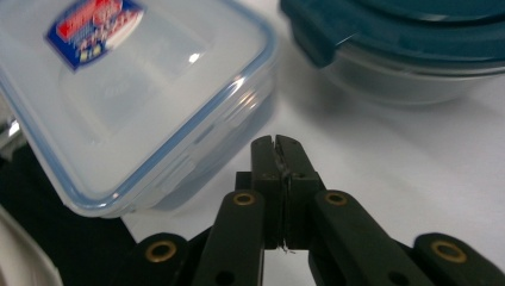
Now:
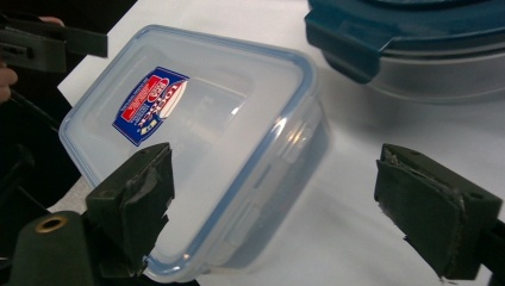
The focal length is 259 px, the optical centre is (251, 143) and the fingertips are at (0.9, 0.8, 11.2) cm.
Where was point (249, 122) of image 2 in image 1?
[205, 75]
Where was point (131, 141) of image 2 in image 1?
[67, 65]
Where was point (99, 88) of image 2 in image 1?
out of view
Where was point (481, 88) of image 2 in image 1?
[407, 99]
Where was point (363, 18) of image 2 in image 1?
[334, 5]
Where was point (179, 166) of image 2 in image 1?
[121, 104]
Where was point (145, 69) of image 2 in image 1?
out of view
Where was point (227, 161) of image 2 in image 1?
[174, 109]
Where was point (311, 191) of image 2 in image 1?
[245, 154]
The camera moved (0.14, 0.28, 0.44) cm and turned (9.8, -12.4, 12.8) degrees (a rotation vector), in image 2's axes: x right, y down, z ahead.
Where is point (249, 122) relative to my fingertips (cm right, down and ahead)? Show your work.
Match in image 1: (205, 75)
Lens distortion: small
With the camera's turn undone = (205, 75) rotated by (-9.8, 12.4, -12.8) degrees = (253, 127)
Parallax in y = 127 − 122 = 5 px, too small to triangulate
Estimated depth ≈ 12.1 cm
Right of the camera = (x − centre x) × depth / focal length = (249 − 251) × 12.1 / 259 = -0.1 cm
Down from the camera = (y − centre y) × depth / focal length = (122 − 143) × 12.1 / 259 = -1.0 cm
Offset = (right, down, depth) − fingertips = (-0.1, -1.0, 12.1) − (0.9, 0.8, 11.2) = (-1.0, -1.8, 0.9) cm
Between the fingers? maybe
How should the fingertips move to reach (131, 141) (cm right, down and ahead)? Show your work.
Match in image 1: (67, 65)
Lens distortion: small
With the camera's turn undone = (67, 65) rotated by (-9.8, 12.4, -12.8) degrees = (138, 148)
Parallax in x = 138 − 131 = 7 px, too small to triangulate
Estimated depth ≈ 15.7 cm
Right of the camera = (x − centre x) × depth / focal length = (131 − 251) × 15.7 / 259 = -7.3 cm
Down from the camera = (y − centre y) × depth / focal length = (141 − 143) × 15.7 / 259 = -0.1 cm
Offset = (right, down, depth) − fingertips = (-7.3, -0.1, 15.7) − (0.9, 0.8, 11.2) = (-8.2, -0.9, 4.5) cm
Between the fingers? no
